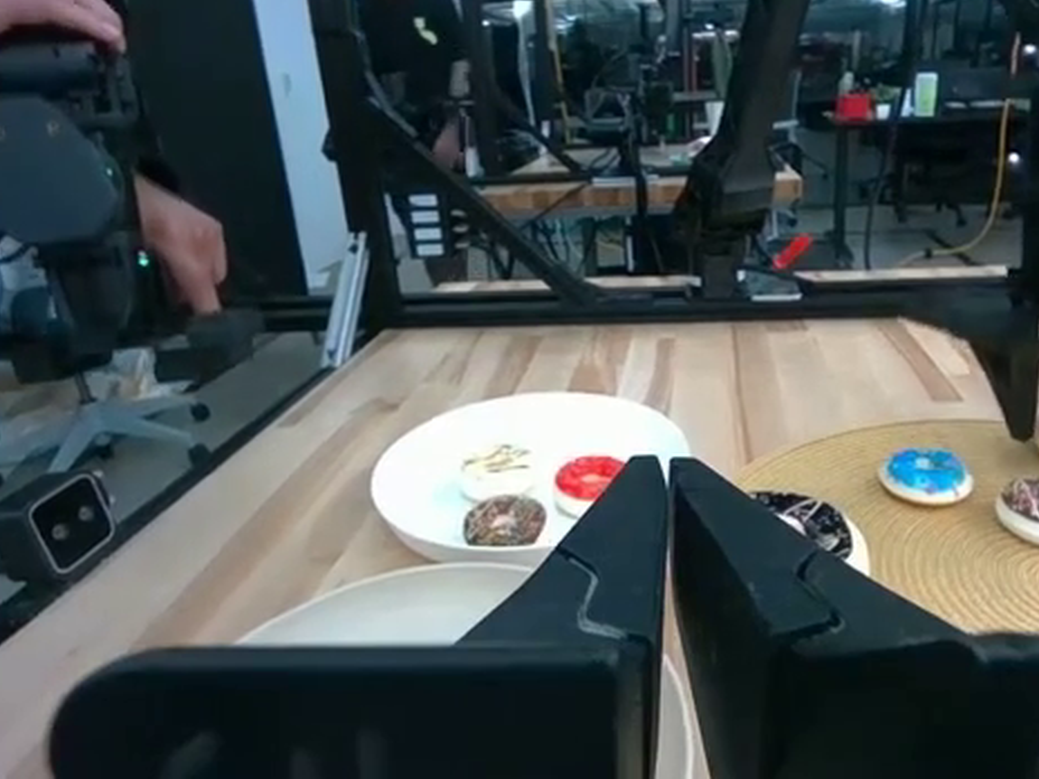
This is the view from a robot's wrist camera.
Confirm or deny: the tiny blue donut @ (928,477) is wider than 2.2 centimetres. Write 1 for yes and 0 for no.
1
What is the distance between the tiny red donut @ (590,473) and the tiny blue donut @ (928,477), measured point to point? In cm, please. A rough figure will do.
19 centimetres
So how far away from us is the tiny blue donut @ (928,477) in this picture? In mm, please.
415 millimetres
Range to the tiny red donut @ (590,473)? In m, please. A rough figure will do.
0.43 metres
